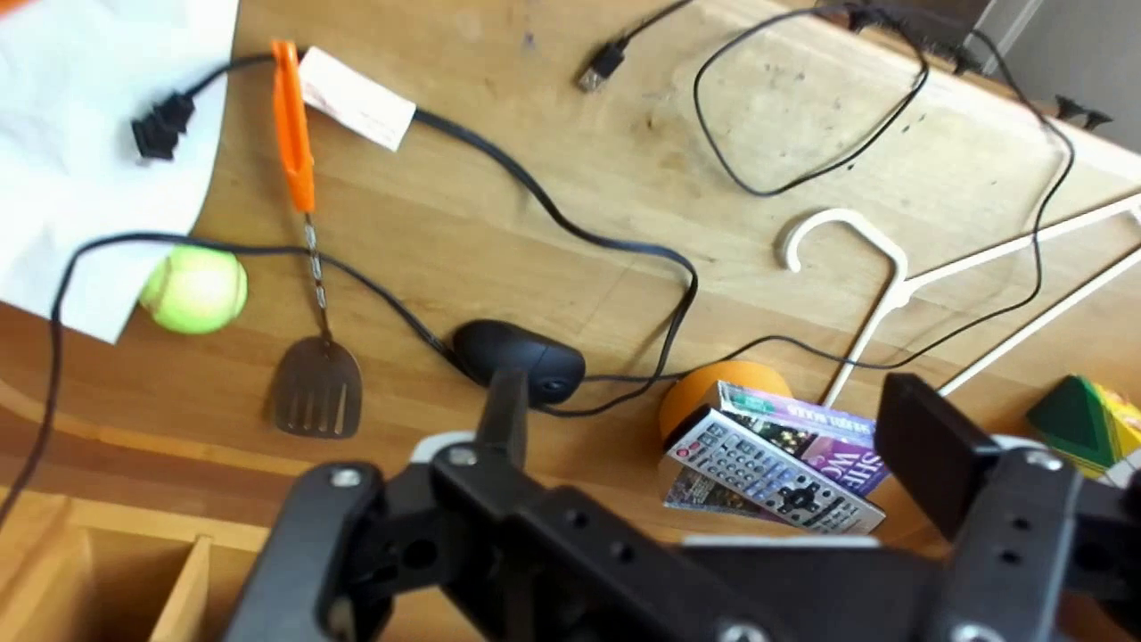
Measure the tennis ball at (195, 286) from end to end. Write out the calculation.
Actual size ≈ 5.9 cm
Edges: (186, 335), (203, 248)
Apparent size = √((203 − 186)² + (335 − 248)²) = 89 px
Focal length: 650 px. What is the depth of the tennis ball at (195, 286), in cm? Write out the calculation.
Depth = focal length × actual size ÷ apparent size = 650 × 5.9 ÷ 89 = 43.1 cm
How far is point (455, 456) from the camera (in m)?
0.113
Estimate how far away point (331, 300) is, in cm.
49.0
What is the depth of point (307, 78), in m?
0.381
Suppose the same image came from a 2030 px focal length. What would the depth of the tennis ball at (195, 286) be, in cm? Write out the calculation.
Depth = focal length × actual size ÷ apparent size = 2030 × 5.9 ÷ 89 = 134.6 cm
